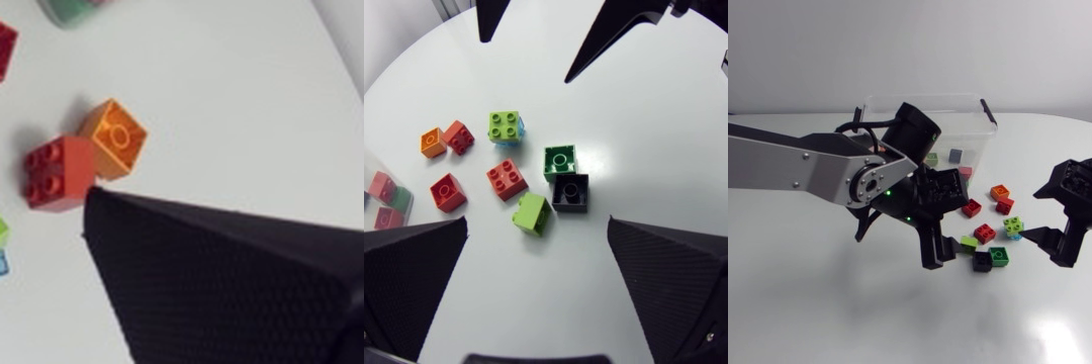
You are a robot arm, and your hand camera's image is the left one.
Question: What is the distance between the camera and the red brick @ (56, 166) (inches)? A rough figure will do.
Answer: 10 in from the camera.

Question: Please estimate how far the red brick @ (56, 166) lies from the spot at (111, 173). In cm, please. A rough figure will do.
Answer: About 5 cm, straight-line.

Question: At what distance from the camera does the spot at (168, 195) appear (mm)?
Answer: About 352 mm.

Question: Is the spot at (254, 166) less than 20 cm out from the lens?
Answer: No

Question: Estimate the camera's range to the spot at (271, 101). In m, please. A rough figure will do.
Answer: Depth: 0.48 m.

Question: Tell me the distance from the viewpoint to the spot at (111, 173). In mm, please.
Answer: It's roughly 303 mm from the lens.

